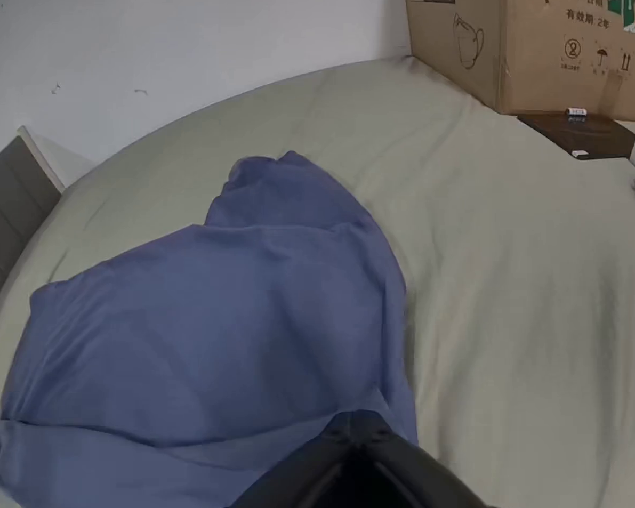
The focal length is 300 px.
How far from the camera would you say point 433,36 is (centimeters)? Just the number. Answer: 63.8
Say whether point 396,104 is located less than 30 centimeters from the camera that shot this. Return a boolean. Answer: False
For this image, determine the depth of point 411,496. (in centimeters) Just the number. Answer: 5.2
